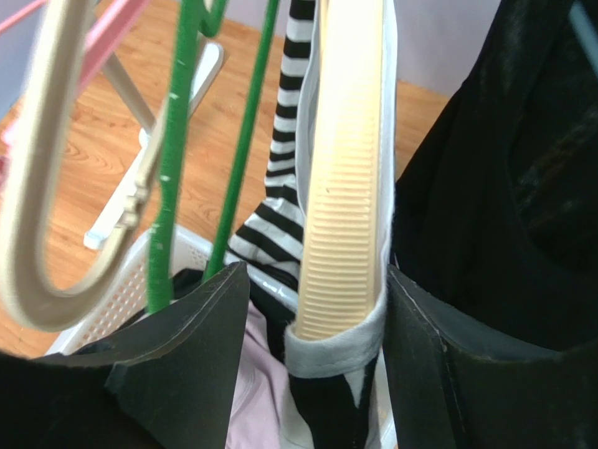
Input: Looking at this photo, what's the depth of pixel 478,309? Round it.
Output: ~35 centimetres
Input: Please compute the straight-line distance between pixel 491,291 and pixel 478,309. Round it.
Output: ~4 centimetres
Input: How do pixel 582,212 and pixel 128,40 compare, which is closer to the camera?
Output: pixel 582,212
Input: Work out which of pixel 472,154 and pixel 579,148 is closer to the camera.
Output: pixel 579,148
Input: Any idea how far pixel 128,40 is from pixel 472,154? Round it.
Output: ~65 centimetres
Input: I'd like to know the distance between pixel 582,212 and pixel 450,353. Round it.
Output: ~22 centimetres
